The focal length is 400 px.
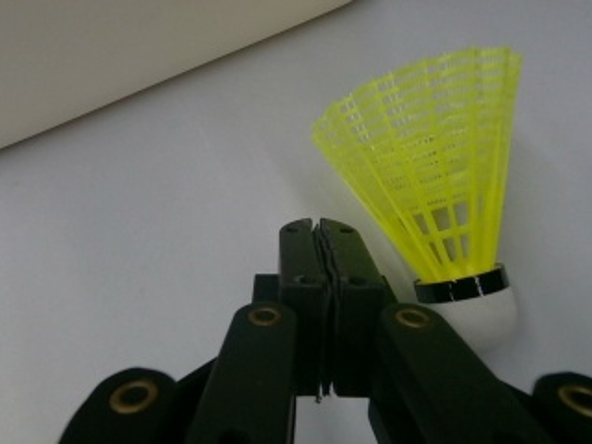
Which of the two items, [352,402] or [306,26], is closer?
[352,402]

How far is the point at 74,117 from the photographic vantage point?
0.17 meters

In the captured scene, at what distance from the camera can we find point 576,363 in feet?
0.42

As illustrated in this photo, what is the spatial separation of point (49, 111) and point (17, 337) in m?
0.09

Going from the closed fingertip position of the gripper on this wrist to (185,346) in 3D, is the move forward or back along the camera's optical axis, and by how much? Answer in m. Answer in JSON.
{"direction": "forward", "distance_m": 0.025}

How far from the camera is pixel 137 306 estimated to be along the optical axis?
145mm

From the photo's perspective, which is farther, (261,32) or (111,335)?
(261,32)

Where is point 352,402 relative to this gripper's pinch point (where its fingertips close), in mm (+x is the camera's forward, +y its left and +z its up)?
(9, -14, -48)

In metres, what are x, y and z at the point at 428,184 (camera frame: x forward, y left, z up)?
(0.096, -0.031, 0.009)

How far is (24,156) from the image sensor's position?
175mm

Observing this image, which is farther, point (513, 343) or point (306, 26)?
point (306, 26)

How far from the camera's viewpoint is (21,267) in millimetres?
154

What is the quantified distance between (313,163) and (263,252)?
0.04 m

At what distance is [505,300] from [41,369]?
0.15 m

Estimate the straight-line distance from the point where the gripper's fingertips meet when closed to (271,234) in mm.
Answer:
42

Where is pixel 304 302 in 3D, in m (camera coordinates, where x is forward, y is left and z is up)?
(0.076, -0.001, -0.015)

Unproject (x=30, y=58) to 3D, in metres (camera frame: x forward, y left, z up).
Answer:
(0.136, 0.093, 0.058)

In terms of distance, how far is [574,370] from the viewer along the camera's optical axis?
0.13 metres

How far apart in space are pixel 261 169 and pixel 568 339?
0.12 meters

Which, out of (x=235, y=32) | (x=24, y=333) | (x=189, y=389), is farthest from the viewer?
(x=235, y=32)

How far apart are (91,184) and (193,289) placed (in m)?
0.07

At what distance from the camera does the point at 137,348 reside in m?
0.14

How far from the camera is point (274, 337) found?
0.211 feet

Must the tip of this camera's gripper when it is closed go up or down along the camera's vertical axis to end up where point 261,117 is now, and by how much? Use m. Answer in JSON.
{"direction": "up", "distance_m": 0.052}

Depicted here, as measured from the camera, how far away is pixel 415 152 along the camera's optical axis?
96mm

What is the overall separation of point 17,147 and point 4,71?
0.05 metres

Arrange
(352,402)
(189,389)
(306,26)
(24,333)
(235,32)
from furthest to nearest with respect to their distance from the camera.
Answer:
1. (306,26)
2. (235,32)
3. (24,333)
4. (352,402)
5. (189,389)
